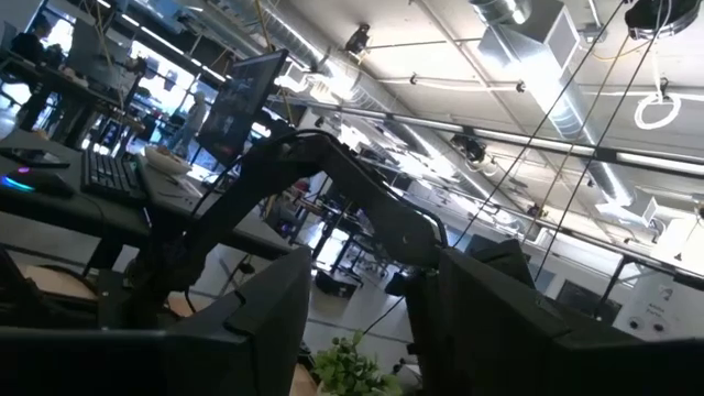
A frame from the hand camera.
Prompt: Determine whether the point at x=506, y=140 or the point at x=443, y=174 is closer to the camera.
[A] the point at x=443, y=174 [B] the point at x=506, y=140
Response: B

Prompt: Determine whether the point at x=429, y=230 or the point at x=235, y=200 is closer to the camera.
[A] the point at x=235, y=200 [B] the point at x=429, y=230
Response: B

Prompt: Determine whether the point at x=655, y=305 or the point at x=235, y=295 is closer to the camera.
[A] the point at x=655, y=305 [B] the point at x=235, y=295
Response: B

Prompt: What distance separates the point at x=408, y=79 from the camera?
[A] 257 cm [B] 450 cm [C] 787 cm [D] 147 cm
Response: B

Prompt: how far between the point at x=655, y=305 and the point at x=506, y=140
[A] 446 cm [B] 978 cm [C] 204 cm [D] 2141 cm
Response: C

